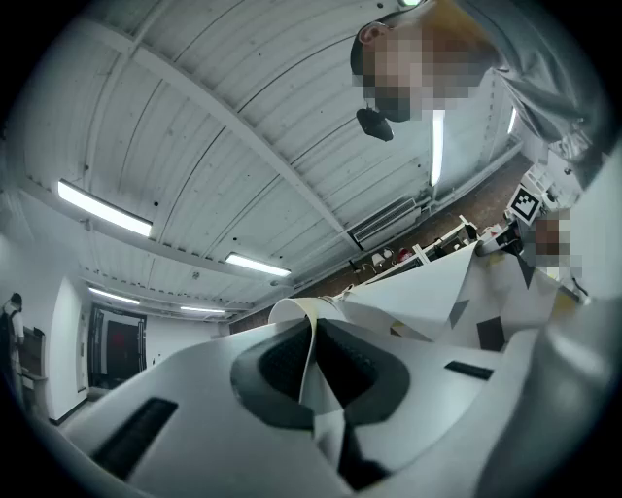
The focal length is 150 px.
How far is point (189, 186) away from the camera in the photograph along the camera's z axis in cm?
118.5

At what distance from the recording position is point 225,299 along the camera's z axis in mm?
3709

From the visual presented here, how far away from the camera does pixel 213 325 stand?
413.5 cm

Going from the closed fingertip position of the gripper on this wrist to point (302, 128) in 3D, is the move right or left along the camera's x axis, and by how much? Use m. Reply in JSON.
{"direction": "left", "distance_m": 0.098}

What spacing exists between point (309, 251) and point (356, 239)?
38.04 inches

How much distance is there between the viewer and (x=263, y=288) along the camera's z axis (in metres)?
3.838

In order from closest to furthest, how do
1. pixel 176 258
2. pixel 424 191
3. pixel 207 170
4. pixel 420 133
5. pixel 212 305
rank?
1. pixel 207 170
2. pixel 420 133
3. pixel 176 258
4. pixel 424 191
5. pixel 212 305

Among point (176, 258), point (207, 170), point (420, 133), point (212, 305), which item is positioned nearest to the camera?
point (207, 170)

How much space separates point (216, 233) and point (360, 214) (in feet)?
7.635

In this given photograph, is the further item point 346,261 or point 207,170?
point 346,261

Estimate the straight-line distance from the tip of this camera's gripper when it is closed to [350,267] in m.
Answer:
3.278

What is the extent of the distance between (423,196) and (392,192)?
89.9 cm

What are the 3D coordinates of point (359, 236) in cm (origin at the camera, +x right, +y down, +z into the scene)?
(84.9, -19.5, 257.3)

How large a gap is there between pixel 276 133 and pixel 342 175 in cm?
94.4

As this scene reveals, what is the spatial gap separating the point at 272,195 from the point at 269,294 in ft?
10.941

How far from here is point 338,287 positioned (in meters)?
3.210

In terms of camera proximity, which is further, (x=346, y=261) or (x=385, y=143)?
(x=346, y=261)

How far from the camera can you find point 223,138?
0.988 meters

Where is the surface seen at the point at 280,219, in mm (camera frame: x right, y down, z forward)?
(-452, -401, 2021)

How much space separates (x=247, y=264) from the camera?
198.2 centimetres

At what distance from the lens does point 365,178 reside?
186.3 cm

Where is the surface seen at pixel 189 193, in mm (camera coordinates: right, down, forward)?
(-1322, -585, 1238)

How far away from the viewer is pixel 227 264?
244.8cm

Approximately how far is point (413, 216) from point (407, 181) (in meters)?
0.683

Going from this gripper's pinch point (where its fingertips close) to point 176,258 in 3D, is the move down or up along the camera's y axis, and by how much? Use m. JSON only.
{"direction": "down", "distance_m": 0.103}

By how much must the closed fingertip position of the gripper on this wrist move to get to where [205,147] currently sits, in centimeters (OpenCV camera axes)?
(-96.3, -95.1, 86.9)
